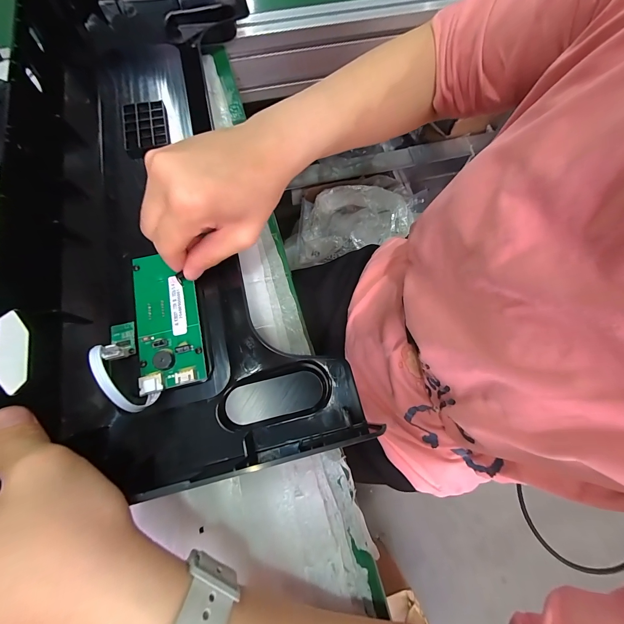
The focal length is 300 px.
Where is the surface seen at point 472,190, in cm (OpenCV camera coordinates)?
(11.8, -8.9, 22.2)

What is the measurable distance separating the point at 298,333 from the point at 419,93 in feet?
0.800

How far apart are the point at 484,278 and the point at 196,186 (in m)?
0.193

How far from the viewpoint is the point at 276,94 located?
1.436 ft

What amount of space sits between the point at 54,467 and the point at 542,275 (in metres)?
0.255

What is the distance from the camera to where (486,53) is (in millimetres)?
228

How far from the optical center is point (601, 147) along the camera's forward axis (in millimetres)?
147

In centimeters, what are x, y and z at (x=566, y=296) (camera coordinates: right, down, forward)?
(13.1, -0.8, 15.6)

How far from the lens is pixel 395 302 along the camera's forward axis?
349 millimetres

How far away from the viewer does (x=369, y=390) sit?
373 millimetres

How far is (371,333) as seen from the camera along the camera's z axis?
1.164 feet

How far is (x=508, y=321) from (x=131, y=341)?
0.264m

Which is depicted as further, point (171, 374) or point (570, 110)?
point (171, 374)

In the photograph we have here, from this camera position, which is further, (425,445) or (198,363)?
(425,445)

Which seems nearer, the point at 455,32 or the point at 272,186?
the point at 272,186

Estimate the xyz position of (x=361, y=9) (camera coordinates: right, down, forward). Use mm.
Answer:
(63, -384, 384)

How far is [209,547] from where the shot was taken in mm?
187

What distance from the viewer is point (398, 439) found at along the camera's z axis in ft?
1.145

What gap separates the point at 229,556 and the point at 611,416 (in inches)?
8.74

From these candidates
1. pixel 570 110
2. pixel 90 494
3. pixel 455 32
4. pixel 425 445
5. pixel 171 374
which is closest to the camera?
pixel 90 494

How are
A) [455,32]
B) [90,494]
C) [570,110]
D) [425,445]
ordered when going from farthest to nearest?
[425,445], [455,32], [570,110], [90,494]

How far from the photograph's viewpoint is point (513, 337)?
18.8cm

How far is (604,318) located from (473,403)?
4.23 inches
